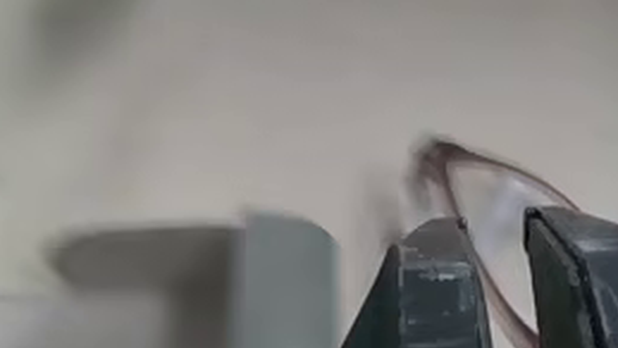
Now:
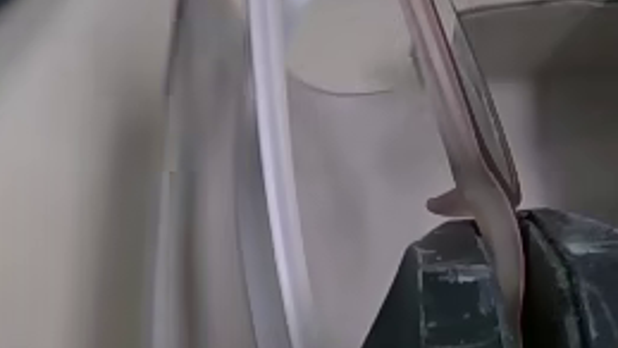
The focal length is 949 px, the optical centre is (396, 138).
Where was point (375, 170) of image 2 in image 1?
out of view
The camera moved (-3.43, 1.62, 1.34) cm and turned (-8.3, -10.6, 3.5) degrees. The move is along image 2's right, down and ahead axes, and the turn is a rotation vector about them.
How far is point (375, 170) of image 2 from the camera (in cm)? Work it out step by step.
In image 1: out of view, so can't triangulate
Depth by eye ≈ 18.0 cm
